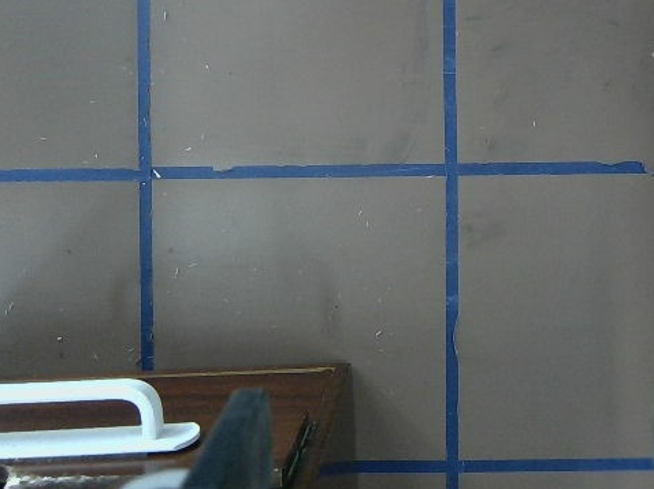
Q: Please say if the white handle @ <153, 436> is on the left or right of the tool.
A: left
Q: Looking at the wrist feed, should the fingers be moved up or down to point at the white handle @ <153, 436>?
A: down
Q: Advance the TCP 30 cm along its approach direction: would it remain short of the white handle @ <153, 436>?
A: Nope.
